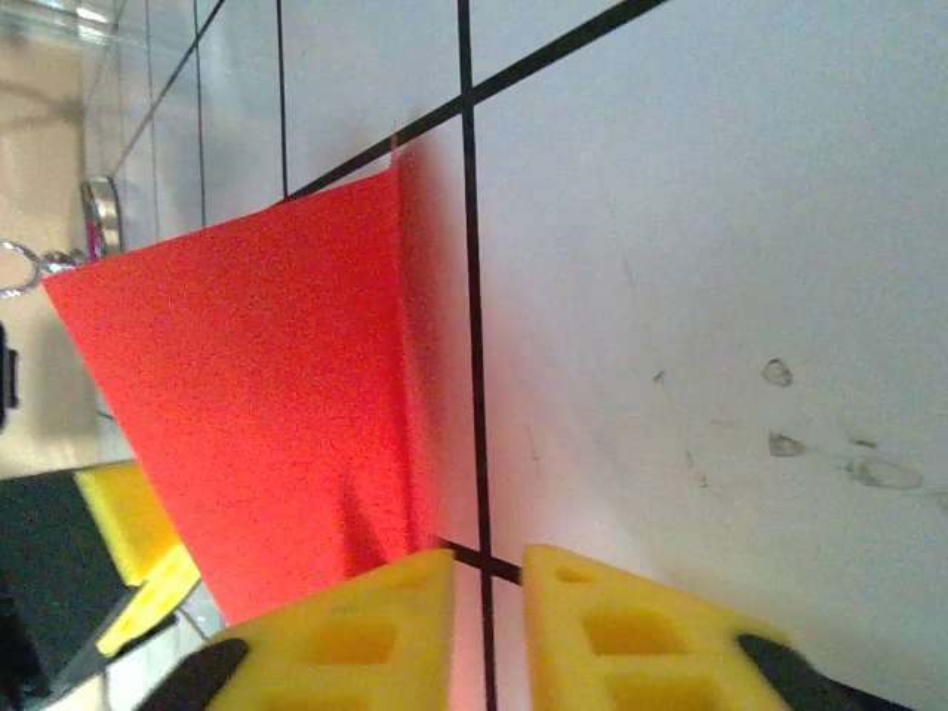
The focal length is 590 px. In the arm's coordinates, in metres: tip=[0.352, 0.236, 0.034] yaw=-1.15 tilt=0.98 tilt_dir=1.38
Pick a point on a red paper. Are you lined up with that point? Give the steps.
Red paper: at (304, 381)
Going straight down, the gripper lands at: (576, 551)
Gap right in the picture ≈ -0.063 m
Gap up in the picture ≈ 0.033 m
Picture right, in the arm's axes = (cos(yaw), sin(yaw)) = (cos(-1.15), sin(-1.15)) = (0.408, -0.913)
Picture up, in the arm's axes = (-sin(yaw), cos(yaw)) = (0.913, 0.408)
Move = gap right · picture right + gap up · picture up = -0.063 · (0.408, -0.913) + 0.033 · (0.913, 0.408) = (0.004, 0.071) m
Target = tip + move = (0.352, 0.236) + (0.004, 0.071) = (0.356, 0.307) m
Distance to move = √(0.004² + 0.071²) = 0.071 m
Lined up (within 0.02 m)? 0.071 ≥ 0.02, so no
